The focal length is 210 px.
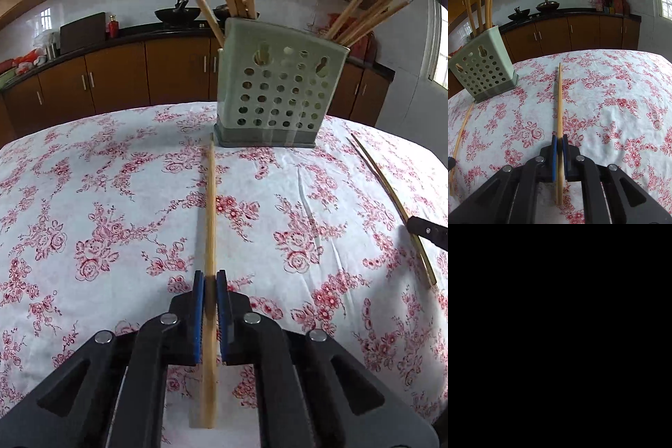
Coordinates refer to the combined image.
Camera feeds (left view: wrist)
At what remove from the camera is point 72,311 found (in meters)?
0.106

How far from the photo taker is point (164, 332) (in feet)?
0.228

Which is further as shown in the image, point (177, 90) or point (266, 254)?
point (177, 90)

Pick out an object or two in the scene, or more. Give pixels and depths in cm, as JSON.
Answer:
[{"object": "pale green perforated holder", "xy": [280, 93], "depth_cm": 18.7}, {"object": "table", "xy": [72, 192], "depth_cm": 17.0}]

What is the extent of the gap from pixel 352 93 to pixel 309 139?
164.9 cm

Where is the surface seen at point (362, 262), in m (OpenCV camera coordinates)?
(0.118, 0.032, 0.150)

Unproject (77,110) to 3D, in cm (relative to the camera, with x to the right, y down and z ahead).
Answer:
(-97.0, -77.4, 103.0)

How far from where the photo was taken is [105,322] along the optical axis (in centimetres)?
10.6

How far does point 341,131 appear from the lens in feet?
1.029

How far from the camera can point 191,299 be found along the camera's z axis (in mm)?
96

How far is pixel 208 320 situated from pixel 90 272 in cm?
8.7

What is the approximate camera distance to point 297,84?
7.03 inches

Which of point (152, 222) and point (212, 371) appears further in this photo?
point (152, 222)

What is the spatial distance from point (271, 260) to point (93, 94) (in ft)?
4.851

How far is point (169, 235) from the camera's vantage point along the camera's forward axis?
15.2cm

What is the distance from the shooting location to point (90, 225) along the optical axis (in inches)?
5.87

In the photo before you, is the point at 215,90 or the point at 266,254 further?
the point at 215,90

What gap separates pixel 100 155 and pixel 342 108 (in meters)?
1.818
